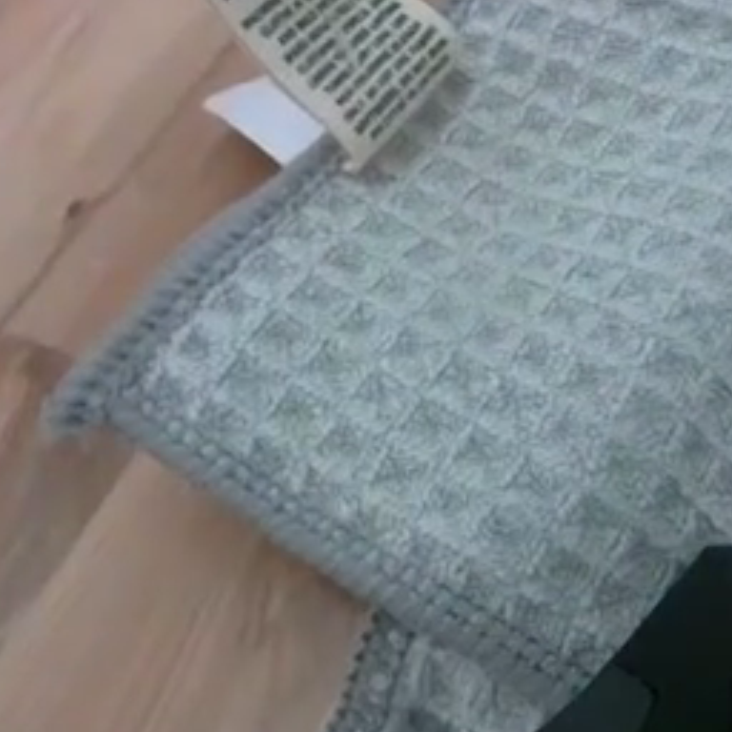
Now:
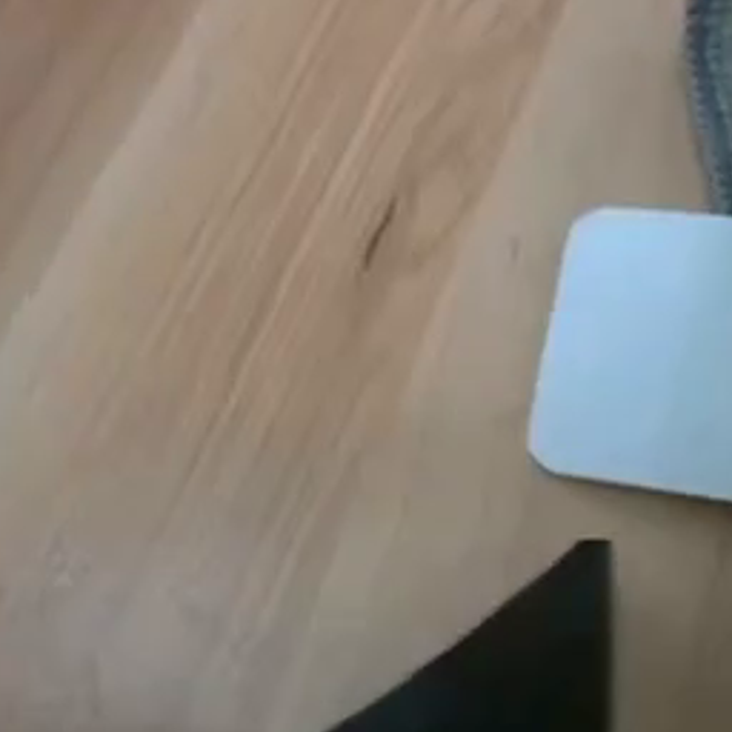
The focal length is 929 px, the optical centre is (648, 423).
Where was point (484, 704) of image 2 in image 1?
on the gripper
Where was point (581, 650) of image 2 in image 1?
on the gripper
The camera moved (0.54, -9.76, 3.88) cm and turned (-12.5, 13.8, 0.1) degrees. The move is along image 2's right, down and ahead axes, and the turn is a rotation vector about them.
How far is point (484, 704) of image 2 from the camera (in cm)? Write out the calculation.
Match in image 1: it moves with the camera, so can't triangulate
Depth: about 6.7 cm
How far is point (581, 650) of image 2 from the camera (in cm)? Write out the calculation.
Match in image 1: it moves with the camera, so can't triangulate
Depth: about 8.3 cm
